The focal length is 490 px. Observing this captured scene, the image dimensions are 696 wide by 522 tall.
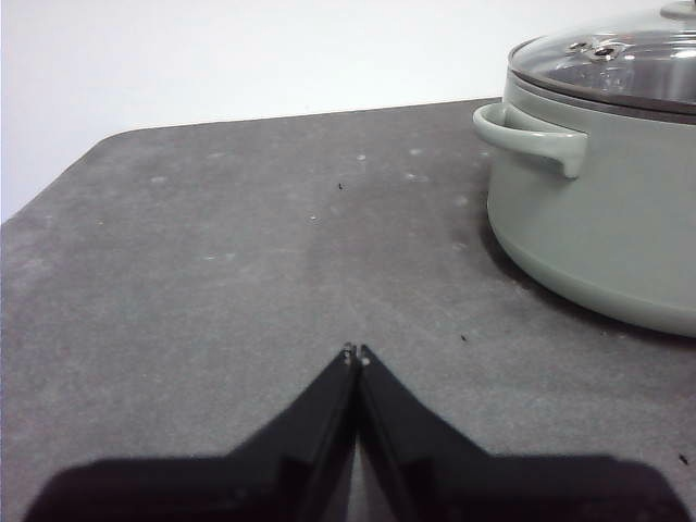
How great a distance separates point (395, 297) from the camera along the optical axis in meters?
0.349

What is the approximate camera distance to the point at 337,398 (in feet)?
0.323

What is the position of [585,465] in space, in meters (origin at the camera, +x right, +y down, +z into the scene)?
(0.026, 0.023, 0.056)

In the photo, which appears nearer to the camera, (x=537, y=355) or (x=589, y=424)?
(x=589, y=424)

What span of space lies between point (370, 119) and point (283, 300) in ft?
1.389

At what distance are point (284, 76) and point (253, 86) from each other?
0.048 m

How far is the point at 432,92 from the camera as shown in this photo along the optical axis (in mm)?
775

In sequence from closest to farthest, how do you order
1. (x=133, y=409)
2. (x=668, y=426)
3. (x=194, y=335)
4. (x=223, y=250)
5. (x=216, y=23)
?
(x=668, y=426)
(x=133, y=409)
(x=194, y=335)
(x=223, y=250)
(x=216, y=23)

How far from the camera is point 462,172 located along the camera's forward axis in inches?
20.52

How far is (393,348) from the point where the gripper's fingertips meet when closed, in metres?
0.177

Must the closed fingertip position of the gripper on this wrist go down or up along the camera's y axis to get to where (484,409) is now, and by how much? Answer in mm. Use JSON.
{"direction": "down", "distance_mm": 51}

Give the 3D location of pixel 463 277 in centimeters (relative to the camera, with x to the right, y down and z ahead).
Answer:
(7.9, 1.2, 36.2)

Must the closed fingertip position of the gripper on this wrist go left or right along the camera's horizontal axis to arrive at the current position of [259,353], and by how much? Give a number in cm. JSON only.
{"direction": "left", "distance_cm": 6.0}

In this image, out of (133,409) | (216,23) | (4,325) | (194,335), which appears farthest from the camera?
(216,23)

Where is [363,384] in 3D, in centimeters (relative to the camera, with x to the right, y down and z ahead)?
(0.2, 2.6, 10.6)

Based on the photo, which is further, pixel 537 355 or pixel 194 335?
pixel 194 335

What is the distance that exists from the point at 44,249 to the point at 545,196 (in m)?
0.425

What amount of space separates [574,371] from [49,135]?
79.1cm

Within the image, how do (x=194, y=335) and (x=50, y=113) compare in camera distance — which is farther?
(x=50, y=113)

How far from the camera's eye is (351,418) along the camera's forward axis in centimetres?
11.4

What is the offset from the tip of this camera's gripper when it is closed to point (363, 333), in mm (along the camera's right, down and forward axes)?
(5, 20, 187)

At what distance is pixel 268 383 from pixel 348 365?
0.610 ft

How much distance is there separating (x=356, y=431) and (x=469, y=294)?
24.1cm

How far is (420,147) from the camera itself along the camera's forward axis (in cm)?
59.5

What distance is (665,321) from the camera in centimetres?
27.2

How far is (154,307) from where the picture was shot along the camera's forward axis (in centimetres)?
36.0

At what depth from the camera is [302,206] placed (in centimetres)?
48.4
